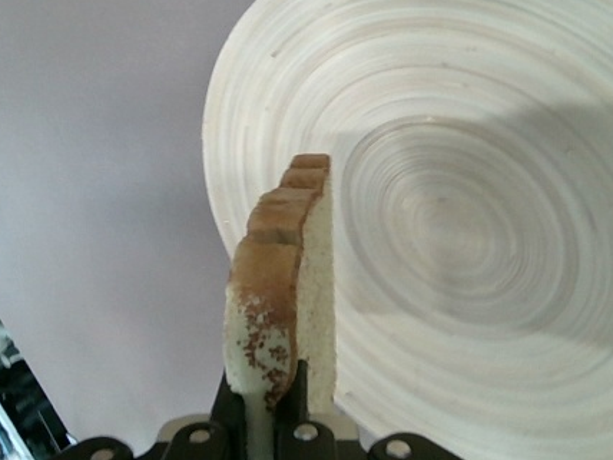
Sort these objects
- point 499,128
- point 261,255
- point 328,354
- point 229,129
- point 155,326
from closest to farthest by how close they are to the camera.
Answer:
point 261,255, point 328,354, point 499,128, point 229,129, point 155,326

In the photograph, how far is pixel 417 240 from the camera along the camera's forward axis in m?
0.30

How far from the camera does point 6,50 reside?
555 millimetres

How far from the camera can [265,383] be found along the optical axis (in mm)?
130

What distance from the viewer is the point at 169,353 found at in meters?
0.66

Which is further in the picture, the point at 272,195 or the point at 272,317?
the point at 272,195

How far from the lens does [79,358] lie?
93.5 centimetres

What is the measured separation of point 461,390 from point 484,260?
9.4 centimetres

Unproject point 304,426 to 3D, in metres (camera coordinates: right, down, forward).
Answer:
(0.000, 0.042, 0.124)

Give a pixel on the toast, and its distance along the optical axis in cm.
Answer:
[284,287], 12.7 cm

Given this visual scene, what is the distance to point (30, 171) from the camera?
2.208ft

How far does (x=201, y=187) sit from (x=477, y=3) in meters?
0.29

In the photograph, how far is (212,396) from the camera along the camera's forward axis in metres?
0.64

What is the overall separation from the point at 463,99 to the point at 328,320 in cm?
11.7

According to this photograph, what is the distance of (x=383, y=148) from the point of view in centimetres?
28.6

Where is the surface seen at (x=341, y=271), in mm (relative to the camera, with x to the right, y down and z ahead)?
(22, 25, 348)

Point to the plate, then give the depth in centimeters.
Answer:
(529, 244), 26.0 centimeters

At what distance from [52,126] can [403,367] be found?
43.9cm

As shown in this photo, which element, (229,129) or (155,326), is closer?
(229,129)
